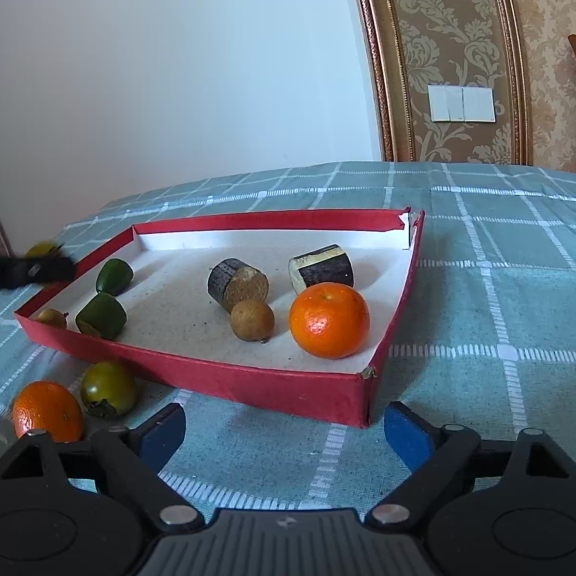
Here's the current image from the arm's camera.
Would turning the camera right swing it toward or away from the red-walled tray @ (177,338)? away from
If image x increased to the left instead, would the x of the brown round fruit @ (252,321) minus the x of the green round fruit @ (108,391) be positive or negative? negative
